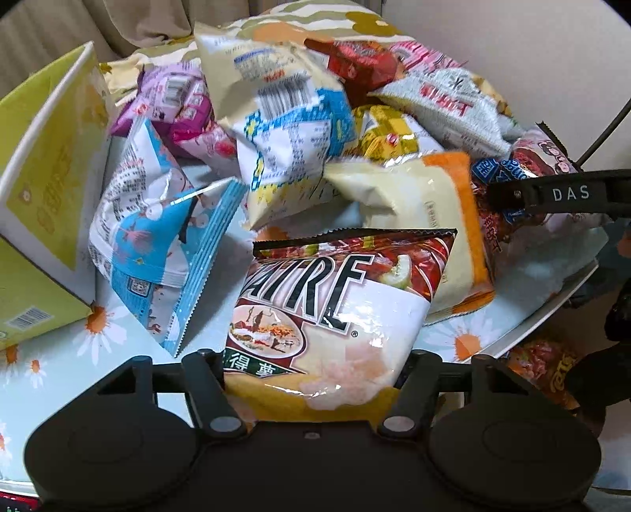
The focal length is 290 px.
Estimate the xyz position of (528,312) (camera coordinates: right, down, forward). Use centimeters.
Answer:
(16.7, 3.1, 18.2)

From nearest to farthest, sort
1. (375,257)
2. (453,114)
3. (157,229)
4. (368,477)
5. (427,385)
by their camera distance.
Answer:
(368,477) < (427,385) < (375,257) < (157,229) < (453,114)

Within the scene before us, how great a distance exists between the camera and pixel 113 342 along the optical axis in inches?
6.73

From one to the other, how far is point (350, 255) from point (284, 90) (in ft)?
0.310

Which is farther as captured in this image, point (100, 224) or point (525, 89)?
point (525, 89)

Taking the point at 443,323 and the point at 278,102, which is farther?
the point at 443,323

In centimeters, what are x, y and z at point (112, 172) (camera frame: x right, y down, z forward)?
(-20.6, -10.3, 23.9)

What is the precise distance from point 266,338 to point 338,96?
0.421 feet

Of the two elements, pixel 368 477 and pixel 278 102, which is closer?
pixel 368 477

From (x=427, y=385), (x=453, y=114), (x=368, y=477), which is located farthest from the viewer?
(x=453, y=114)

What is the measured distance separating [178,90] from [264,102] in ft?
0.397

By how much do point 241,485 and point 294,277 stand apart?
80 millimetres

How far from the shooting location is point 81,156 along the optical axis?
7.06 inches

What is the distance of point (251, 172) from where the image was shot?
14.1 centimetres

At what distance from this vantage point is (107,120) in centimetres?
24.9

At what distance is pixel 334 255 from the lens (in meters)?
0.113

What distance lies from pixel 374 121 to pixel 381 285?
0.472 feet

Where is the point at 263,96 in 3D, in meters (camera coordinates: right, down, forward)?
(-0.026, -0.092, 0.132)

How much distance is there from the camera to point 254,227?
149 millimetres

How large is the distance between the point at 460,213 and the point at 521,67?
947mm

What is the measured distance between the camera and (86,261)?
0.585ft

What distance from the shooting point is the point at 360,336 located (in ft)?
0.316

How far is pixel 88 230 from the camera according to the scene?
0.189 metres
